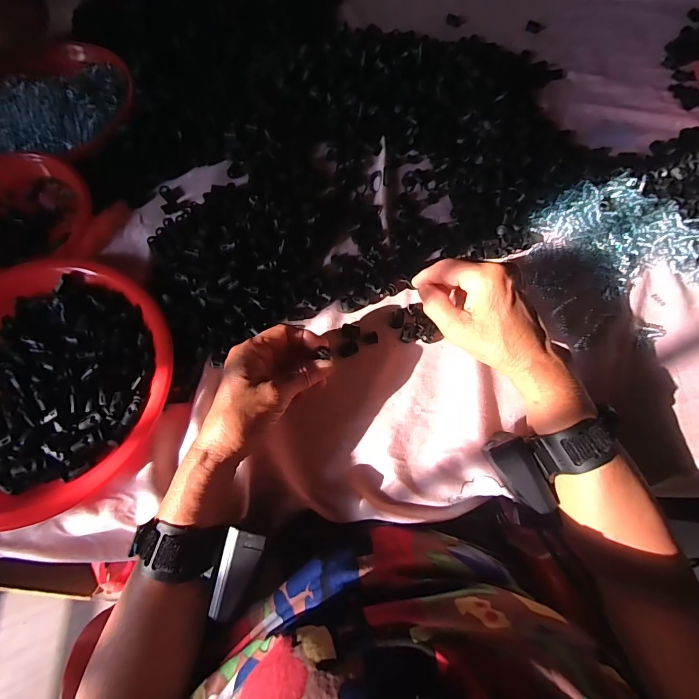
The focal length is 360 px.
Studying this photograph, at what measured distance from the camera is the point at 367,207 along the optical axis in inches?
17.13

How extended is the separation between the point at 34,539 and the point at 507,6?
2.972 feet

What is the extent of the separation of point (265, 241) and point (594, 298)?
367mm

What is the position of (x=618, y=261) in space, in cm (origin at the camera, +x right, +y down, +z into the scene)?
(29.9, -9.7, 40.0)

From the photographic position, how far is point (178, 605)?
10.29 inches

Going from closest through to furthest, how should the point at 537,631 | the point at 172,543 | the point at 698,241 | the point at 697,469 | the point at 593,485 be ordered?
the point at 537,631 < the point at 172,543 < the point at 593,485 < the point at 697,469 < the point at 698,241

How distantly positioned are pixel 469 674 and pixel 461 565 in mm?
98

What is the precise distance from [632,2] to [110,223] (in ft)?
2.715

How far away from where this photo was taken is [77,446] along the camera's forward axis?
32.1 centimetres

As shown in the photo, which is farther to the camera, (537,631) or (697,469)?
(697,469)

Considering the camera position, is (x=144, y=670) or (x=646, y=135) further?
(x=646, y=135)

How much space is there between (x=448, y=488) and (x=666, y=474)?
210 millimetres

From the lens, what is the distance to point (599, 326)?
386 mm

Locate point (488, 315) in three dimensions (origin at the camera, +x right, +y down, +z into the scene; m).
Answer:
(0.113, -0.028, 0.293)

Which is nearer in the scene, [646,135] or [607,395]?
[607,395]

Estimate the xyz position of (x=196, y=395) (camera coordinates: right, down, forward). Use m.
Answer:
(-0.152, 0.046, 0.358)

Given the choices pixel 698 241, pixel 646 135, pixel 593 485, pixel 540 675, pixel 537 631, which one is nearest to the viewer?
pixel 540 675

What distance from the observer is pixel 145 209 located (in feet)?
1.436

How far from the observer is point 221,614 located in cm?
26.7

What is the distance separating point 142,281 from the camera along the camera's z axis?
0.388 metres

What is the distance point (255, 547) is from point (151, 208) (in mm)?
398

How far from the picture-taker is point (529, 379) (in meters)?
0.291

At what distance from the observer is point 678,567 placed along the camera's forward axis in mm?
276
